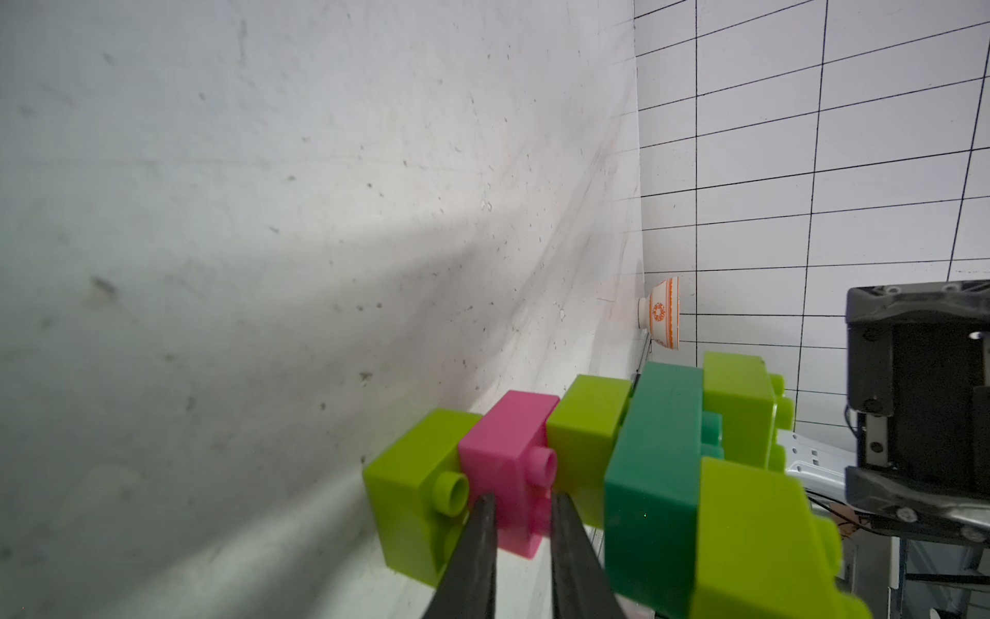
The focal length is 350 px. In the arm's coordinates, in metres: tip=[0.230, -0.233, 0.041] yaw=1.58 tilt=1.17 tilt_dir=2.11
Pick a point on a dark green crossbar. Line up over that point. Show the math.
Dark green crossbar: at (654, 455)
Going straight down, the gripper lands at: (506, 506)
Offset right in the image ≈ 0.003 m
Offset up in the image ≈ 0.019 m
Image right, in the arm's axes = (cos(yaw), sin(yaw)) = (cos(1.58), sin(1.58)) = (-0.009, 1.000)
Image up, in the arm's axes = (-sin(yaw), cos(yaw)) = (-1.000, -0.009)
Move = offset right × image right + offset up × image up = 0.003 × (-0.009, 1.000) + 0.019 × (-1.000, -0.009) = (-0.019, 0.003) m
New position = tip + move = (0.230, -0.233) + (-0.019, 0.003) = (0.211, -0.230) m
Length of the move = √((-0.019)² + 0.003²) = 0.019 m
Already lined up (within 0.02 m)? 0.019 < 0.02, so yes
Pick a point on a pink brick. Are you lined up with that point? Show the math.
Pink brick: at (509, 440)
Going straight down, the gripper lands at: (506, 506)
Offset right in the image ≈ -0.003 m
Offset up in the image ≈ 0.018 m
Image right, in the arm's axes = (cos(yaw), sin(yaw)) = (cos(1.58), sin(1.58)) = (-0.009, 1.000)
Image up, in the arm's axes = (-sin(yaw), cos(yaw)) = (-1.000, -0.009)
Move = offset right × image right + offset up × image up = -0.003 × (-0.009, 1.000) + 0.018 × (-1.000, -0.009) = (-0.018, -0.003) m
New position = tip + move = (0.230, -0.233) + (-0.018, -0.003) = (0.212, -0.236) m
Length of the move = √((-0.018)² + (-0.003)²) = 0.018 m
Lined up (within 0.02 m)? 0.018 < 0.02, so yes
